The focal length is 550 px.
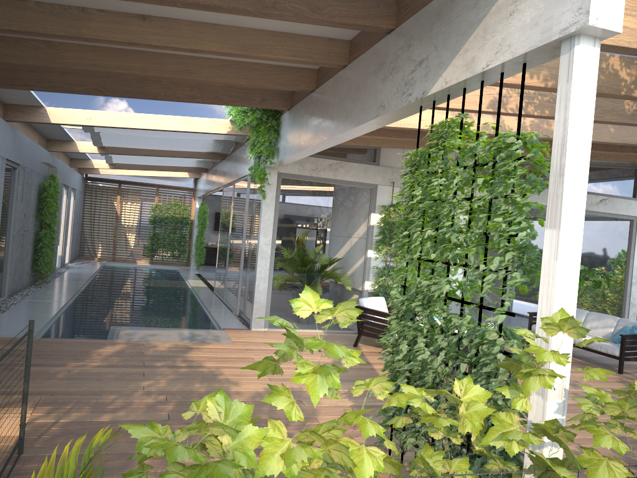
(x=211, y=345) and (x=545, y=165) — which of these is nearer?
(x=545, y=165)

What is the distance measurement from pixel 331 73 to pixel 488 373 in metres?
4.05

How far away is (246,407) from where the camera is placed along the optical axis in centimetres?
158

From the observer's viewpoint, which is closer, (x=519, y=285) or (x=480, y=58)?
(x=519, y=285)

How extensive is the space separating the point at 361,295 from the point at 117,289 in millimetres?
6853

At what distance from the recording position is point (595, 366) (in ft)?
28.5

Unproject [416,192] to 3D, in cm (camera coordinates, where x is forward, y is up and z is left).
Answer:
(388, 33, -69)

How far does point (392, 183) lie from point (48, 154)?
27.1ft

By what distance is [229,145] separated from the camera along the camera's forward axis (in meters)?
12.9

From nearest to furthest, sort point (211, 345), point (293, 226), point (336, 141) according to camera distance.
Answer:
point (336, 141), point (211, 345), point (293, 226)

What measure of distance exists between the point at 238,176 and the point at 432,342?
8683mm

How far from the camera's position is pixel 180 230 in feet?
71.3

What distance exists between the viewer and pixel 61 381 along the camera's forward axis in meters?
5.42

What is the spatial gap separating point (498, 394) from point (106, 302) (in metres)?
9.82

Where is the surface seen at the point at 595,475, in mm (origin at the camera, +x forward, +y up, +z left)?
(1906, -818, -955)

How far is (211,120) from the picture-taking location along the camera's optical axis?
33.1 ft

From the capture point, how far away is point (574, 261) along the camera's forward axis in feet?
8.60

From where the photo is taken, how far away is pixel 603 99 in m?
6.74

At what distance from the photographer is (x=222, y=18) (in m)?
5.11

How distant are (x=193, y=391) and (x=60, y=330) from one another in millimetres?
3776

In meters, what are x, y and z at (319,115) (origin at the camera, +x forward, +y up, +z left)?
(6.40, 1.43, -0.01)

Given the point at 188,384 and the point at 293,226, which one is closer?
the point at 188,384

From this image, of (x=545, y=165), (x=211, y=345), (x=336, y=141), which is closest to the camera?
(x=545, y=165)
